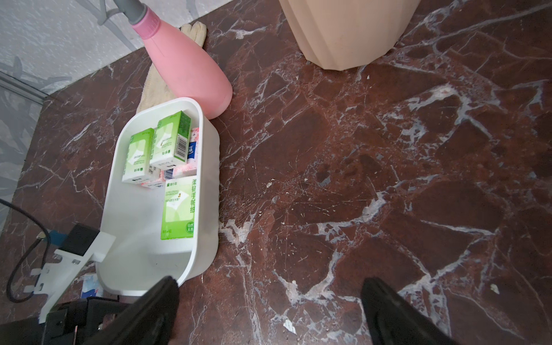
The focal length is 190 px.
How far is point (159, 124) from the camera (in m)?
0.305
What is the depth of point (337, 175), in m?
0.250
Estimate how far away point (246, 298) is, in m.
0.244
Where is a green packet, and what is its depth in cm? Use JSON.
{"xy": [179, 207], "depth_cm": 24.2}
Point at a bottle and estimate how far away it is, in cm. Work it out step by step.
Pixel: (190, 72)
Edges: (156, 67), (188, 37)
Apparent span = sqrt((188 - 156)**2 + (67 - 37)**2) = 44 px
True span ~ 5.9 cm
Depth = focal length * true span / apparent span = 190 * 5.9 / 44 = 25.5 cm
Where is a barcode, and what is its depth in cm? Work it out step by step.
Pixel: (181, 153)
Edges: (180, 158), (183, 137)
Apparent span = sqrt((183 - 180)**2 + (158 - 137)**2) = 21 px
True span ~ 3.1 cm
Depth = focal length * true span / apparent span = 190 * 3.1 / 21 = 28.0 cm
